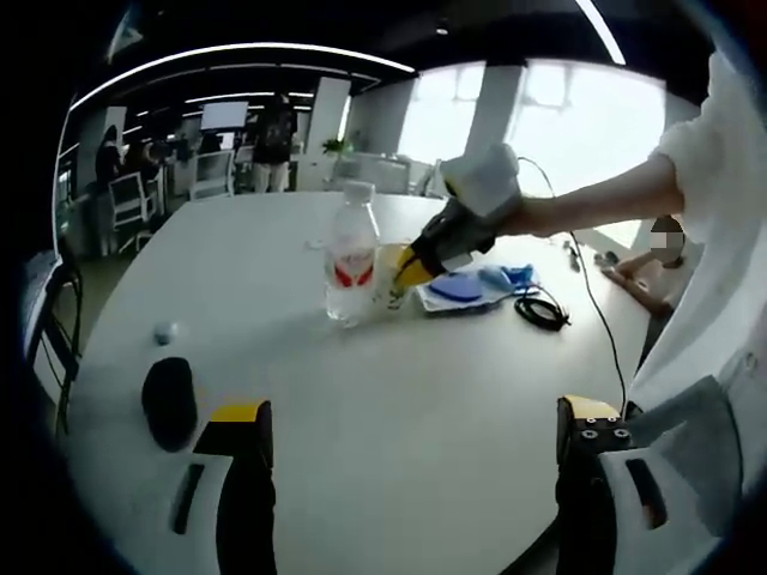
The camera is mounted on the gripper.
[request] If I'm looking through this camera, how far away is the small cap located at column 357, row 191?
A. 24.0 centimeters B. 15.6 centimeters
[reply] A
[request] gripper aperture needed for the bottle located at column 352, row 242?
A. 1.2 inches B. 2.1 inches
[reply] B
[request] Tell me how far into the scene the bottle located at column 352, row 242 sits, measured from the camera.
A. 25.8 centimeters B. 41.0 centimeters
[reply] A
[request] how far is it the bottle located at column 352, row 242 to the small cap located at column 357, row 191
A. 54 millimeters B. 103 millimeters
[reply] A
